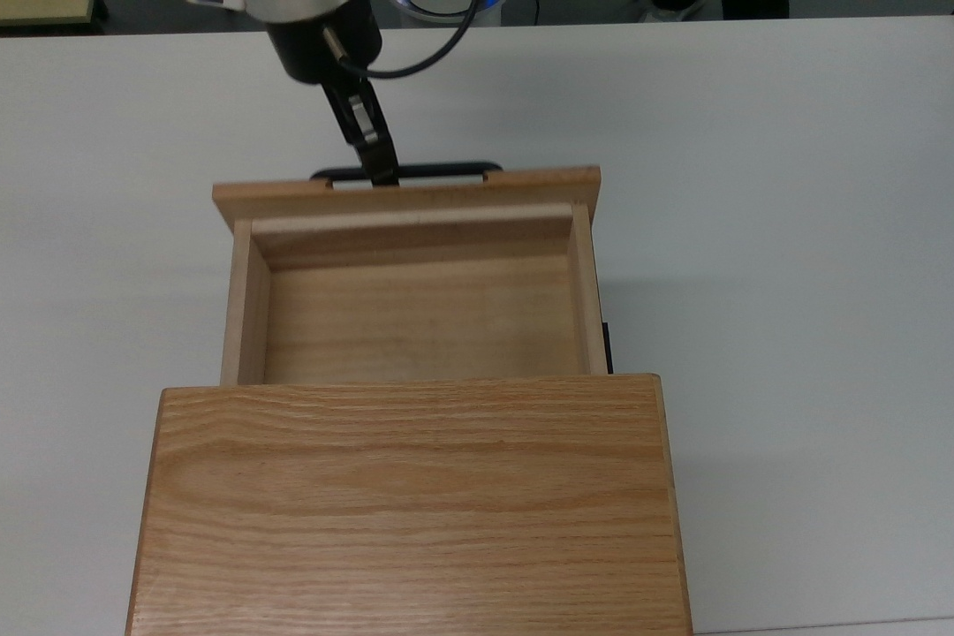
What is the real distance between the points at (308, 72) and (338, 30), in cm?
3.9
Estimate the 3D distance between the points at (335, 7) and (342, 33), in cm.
1.6
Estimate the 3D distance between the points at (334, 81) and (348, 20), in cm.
4.5
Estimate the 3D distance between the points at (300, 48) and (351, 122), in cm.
7.1
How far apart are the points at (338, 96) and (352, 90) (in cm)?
1.1
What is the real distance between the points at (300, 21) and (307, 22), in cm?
1.0
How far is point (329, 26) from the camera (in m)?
0.530
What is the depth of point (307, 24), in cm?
53.4
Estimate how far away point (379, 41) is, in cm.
56.8
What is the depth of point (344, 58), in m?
0.546
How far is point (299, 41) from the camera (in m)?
0.529
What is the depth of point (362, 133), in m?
0.584
